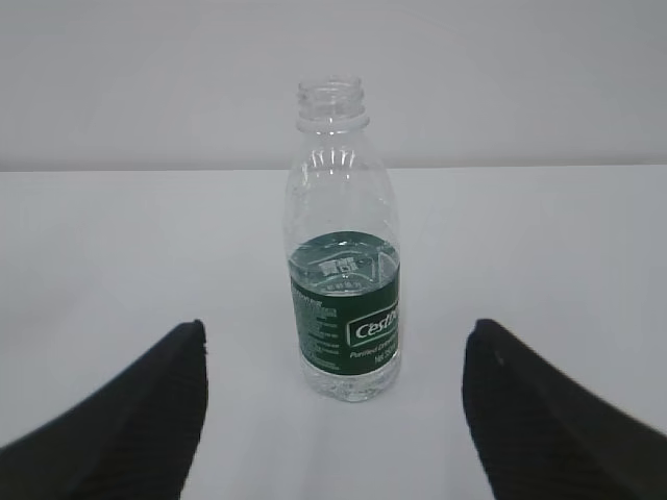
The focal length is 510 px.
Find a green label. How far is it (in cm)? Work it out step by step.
Location: (348, 333)
Endpoints: (297, 329), (398, 321)
Span in the image = √((398 - 297)² + (329 - 321)²) = 101 px
True span ≈ 5.4 cm
Depth = focal length · true span / span in the image = 510 · 5.4 / 101 = 27.3 cm
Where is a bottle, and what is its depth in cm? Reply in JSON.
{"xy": [341, 218], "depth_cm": 23.9}
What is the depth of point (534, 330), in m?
0.326
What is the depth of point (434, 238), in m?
0.423
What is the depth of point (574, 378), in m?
0.292
